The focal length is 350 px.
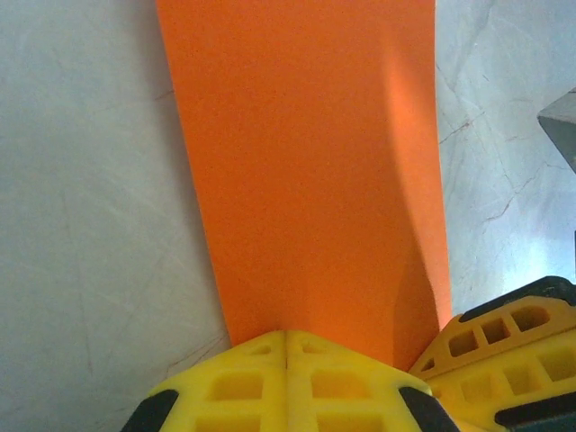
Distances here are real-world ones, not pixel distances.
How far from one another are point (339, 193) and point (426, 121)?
1.84 inches

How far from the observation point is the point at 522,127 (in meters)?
0.17

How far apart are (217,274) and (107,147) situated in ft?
0.12

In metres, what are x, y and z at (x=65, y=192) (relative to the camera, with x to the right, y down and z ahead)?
(-0.039, -0.004, 0.062)

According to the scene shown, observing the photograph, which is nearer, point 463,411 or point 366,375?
point 366,375

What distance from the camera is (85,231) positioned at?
2.56 inches

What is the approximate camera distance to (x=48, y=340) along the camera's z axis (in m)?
0.06

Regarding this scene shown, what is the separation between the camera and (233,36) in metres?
0.08

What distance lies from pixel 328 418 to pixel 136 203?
0.172 ft

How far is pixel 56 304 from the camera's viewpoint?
0.06m

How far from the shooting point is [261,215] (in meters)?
0.09

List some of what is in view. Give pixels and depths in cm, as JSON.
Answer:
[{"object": "paper", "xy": [306, 163], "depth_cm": 9.4}]

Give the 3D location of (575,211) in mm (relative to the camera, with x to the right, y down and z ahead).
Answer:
(187, -3, 224)

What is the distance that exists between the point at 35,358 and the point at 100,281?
1.7cm

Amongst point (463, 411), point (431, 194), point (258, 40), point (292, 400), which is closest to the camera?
point (292, 400)

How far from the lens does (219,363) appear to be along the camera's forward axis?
0.240ft

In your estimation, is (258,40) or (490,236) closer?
(258,40)

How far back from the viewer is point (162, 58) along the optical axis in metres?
0.07
